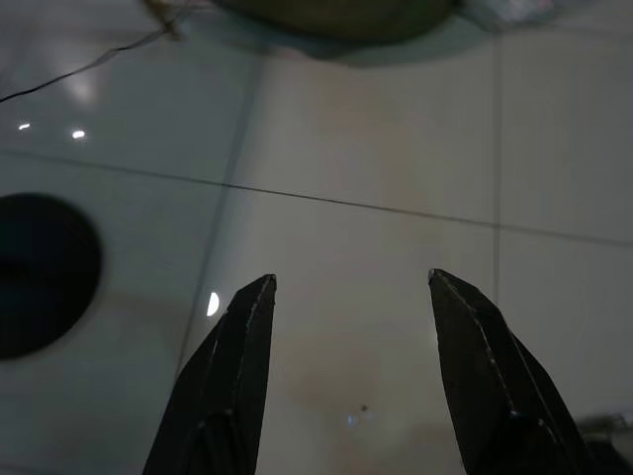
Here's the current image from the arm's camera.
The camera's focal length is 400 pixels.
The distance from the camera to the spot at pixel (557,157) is 88.2 centimetres.
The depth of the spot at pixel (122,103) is 92.6 centimetres.
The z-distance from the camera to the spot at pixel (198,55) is 97.1 centimetres.
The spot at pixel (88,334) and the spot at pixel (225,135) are 50.1 centimetres apart.
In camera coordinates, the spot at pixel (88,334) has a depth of 80.3 centimetres.
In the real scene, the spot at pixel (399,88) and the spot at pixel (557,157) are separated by 38.2 centimetres, point to point.
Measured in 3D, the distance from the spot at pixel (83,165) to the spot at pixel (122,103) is 17.1 centimetres.
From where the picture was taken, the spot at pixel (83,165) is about 87.8 centimetres away.
